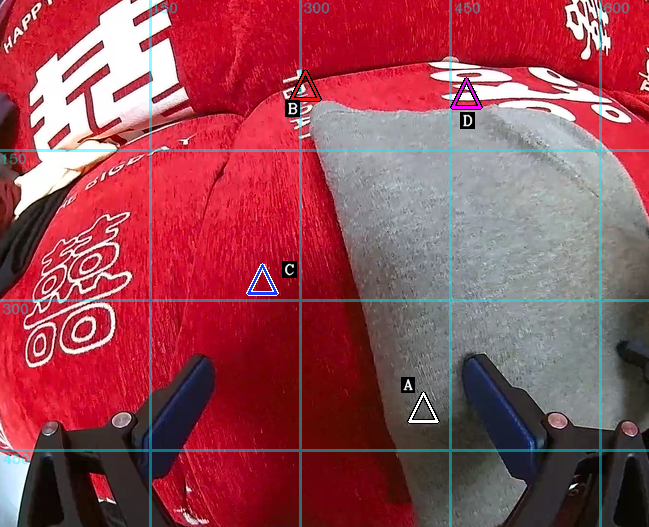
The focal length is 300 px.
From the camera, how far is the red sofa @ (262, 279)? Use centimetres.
19.2

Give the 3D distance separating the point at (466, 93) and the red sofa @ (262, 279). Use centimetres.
31.3

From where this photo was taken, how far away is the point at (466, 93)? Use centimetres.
28.5

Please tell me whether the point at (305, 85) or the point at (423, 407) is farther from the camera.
point at (305, 85)

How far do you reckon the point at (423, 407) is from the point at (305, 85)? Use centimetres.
42.3

